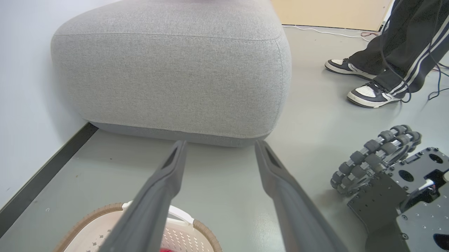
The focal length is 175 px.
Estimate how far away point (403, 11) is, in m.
0.579
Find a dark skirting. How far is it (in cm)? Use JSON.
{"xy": [45, 167], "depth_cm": 44.3}
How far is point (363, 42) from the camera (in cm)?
140.0
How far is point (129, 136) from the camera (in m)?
0.575
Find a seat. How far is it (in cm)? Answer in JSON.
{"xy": [175, 76], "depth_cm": 33.3}
